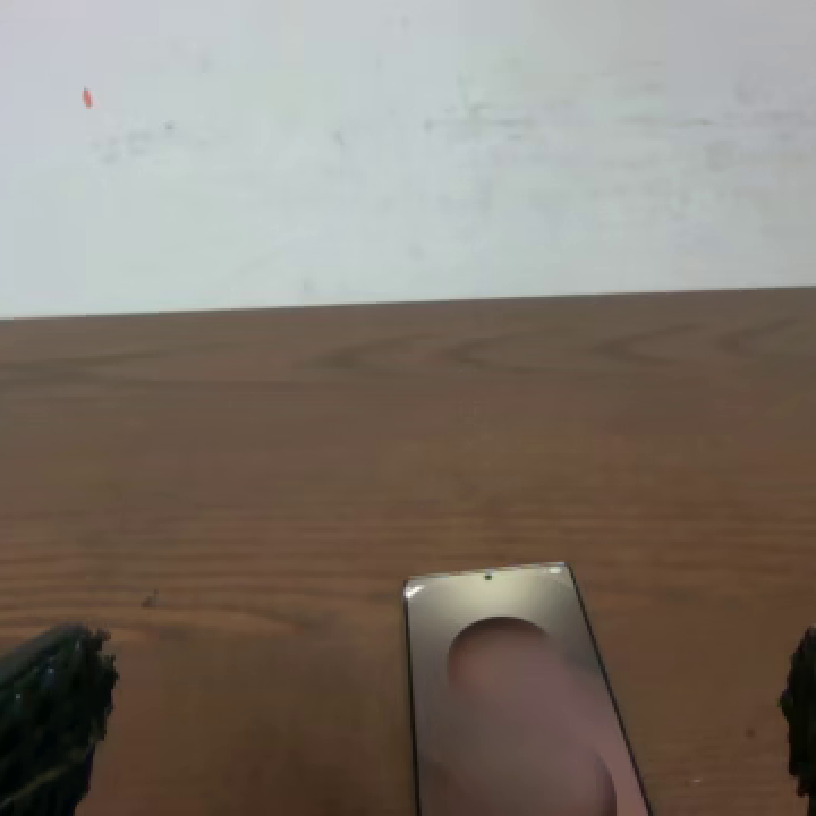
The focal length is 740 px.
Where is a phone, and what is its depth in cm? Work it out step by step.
Position in the image: (522, 746)
Edge pixels: (410, 700), (609, 688)
Size in pixels = √((609 − 410)² + (700 − 688)²) = 199 px
Real size ≈ 7.5 cm
Distance = focal length × real size ÷ size in pixels = 740 × 7.5 ÷ 199 = 27.9 cm
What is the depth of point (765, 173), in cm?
59.0
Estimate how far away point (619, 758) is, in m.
0.253
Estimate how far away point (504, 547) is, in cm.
35.9
